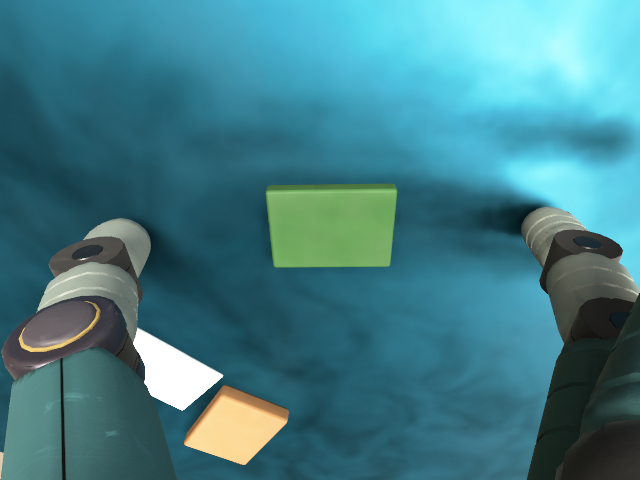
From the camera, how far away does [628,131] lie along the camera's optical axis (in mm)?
180

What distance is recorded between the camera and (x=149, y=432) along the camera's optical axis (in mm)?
97

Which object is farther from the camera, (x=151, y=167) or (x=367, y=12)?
(x=151, y=167)

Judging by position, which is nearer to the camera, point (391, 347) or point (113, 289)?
point (113, 289)

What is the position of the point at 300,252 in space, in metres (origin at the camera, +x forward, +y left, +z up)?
(0.208, 0.011, -0.007)

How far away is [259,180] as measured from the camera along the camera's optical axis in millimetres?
196

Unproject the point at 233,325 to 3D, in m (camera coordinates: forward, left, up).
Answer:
(0.252, 0.061, -0.060)

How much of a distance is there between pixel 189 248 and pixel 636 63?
0.247 metres

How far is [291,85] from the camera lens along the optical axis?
0.171 meters

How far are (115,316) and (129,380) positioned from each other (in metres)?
0.027

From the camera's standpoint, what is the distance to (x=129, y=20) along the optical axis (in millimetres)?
159

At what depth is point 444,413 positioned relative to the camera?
299 millimetres

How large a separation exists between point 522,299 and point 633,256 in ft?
0.218

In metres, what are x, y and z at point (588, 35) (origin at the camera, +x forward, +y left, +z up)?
(0.159, -0.119, 0.091)

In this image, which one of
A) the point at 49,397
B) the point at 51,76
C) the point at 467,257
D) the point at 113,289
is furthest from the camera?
the point at 467,257

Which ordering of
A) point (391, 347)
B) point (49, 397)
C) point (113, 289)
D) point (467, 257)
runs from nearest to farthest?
point (49, 397)
point (113, 289)
point (467, 257)
point (391, 347)

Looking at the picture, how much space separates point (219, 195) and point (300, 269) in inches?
2.63

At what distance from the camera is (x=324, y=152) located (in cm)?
18.8

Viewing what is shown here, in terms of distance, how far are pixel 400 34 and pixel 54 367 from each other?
18.0 cm

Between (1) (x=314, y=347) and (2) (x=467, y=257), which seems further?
(1) (x=314, y=347)

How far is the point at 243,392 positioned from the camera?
11.26 inches

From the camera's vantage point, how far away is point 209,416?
0.285m

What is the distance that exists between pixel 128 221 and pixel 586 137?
0.245 metres
